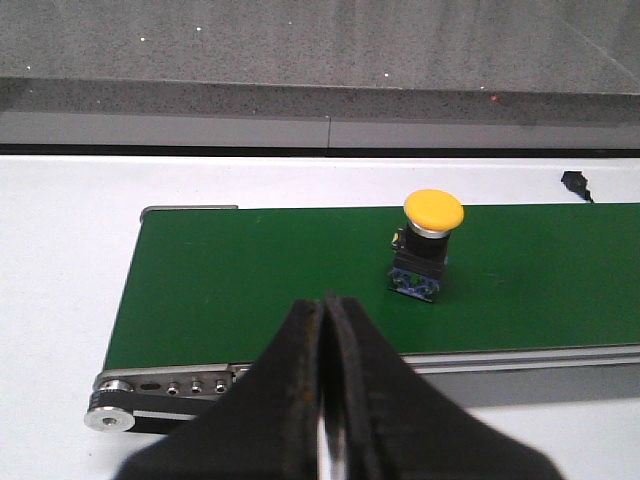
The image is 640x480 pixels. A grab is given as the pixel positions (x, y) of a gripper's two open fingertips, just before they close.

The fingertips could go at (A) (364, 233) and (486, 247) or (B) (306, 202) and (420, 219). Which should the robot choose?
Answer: A

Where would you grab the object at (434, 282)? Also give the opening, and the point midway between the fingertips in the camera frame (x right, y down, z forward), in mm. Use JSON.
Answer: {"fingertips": [[382, 227], [470, 251]], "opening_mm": 61, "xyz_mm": [72, 15, 339]}

